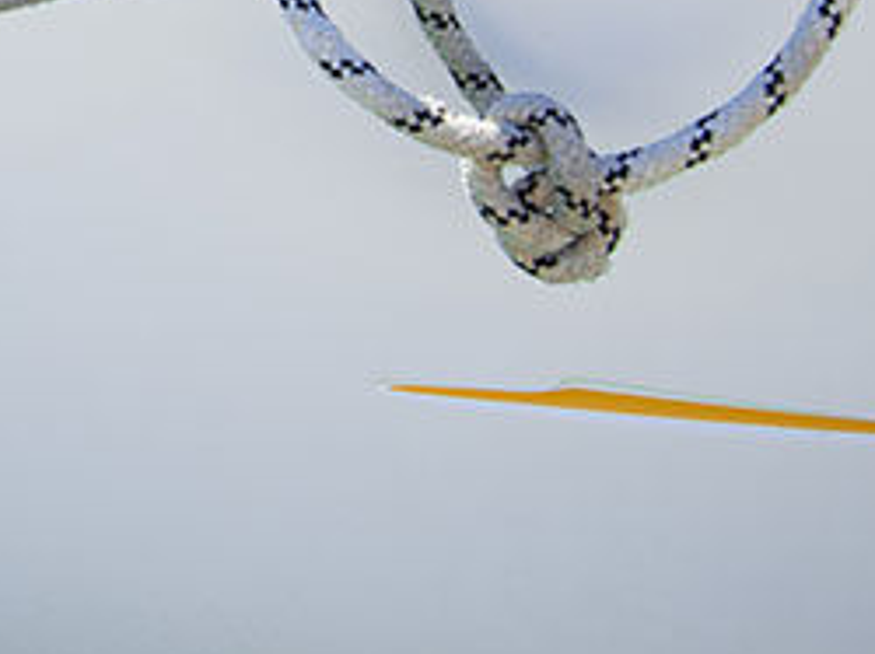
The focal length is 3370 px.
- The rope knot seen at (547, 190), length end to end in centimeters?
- 13 centimeters
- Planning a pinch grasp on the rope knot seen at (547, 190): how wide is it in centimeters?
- 8 centimeters
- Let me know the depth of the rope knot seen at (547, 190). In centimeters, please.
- 224 centimeters
